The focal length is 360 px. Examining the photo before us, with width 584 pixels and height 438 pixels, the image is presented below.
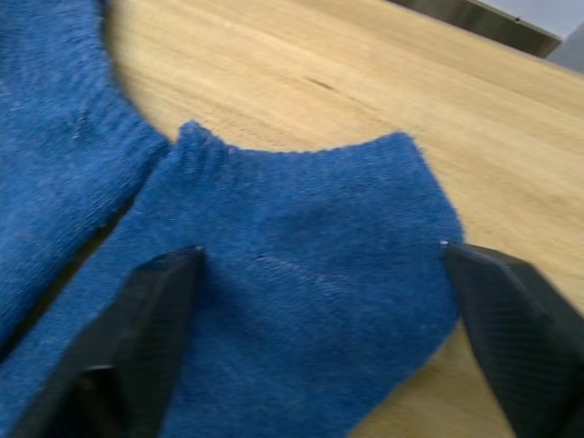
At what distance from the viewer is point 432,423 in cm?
9.8

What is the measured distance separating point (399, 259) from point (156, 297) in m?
0.064

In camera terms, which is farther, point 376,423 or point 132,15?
point 132,15

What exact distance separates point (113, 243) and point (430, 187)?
0.092 m

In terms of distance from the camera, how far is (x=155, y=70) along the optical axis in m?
0.128

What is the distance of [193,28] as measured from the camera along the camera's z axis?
137mm

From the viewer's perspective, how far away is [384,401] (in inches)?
3.67

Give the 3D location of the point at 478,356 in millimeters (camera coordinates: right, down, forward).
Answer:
(43, 32, 82)

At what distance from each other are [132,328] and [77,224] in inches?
1.97

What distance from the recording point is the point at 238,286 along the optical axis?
0.319 ft

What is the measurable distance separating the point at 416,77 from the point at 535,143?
0.050 metres

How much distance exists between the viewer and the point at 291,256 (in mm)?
99

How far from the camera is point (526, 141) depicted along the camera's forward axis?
5.14 inches

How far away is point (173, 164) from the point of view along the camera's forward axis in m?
0.104

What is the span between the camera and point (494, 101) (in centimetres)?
13.6

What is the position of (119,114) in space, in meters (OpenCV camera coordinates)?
(-0.054, -0.032, 0.110)

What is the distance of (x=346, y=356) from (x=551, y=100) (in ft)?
0.419

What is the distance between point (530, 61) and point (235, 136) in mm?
123

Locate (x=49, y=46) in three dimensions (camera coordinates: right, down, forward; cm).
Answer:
(-8.2, -5.7, 11.8)

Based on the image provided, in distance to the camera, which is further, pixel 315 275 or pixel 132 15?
pixel 132 15
